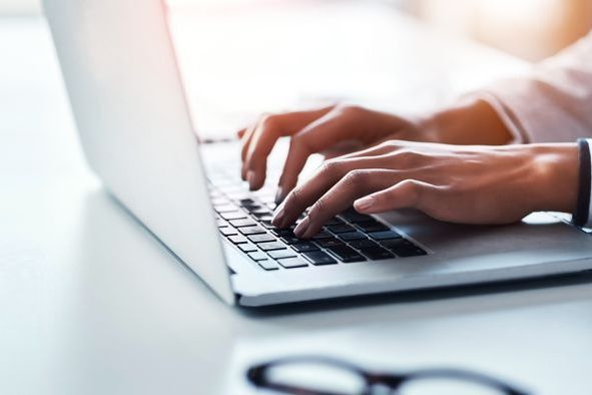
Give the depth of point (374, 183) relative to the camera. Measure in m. Approximately 0.990 meters.
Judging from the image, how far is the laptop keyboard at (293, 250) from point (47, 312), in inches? Somewhere around 6.1 inches.
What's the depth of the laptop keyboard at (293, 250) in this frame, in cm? The camera is 94.6 centimeters from the laptop keyboard at (293, 250).
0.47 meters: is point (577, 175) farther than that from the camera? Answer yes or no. yes
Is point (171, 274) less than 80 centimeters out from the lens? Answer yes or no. no
